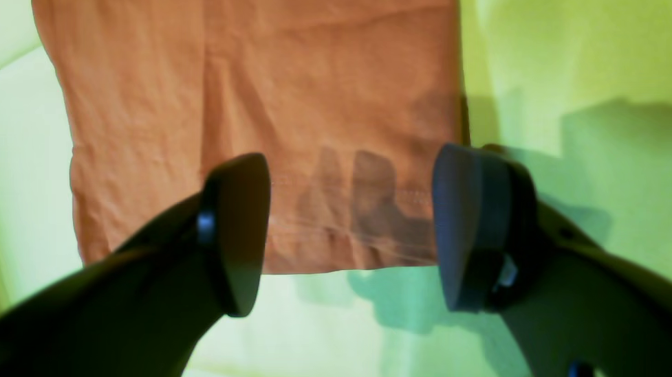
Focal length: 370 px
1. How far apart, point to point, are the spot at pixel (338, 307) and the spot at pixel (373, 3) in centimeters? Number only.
14.3
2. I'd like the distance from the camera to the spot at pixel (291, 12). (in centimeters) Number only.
17.0
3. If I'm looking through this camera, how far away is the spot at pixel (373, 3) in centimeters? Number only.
15.1
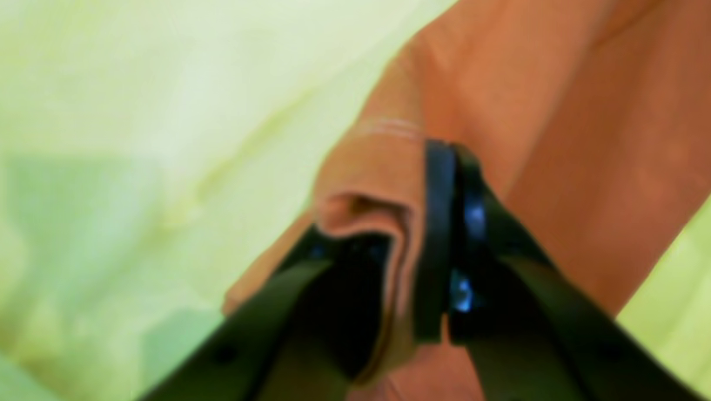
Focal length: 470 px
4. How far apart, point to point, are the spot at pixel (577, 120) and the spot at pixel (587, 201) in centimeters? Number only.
3.9
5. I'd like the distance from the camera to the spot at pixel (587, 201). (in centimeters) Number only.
21.3
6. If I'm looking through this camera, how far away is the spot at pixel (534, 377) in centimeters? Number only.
7.0
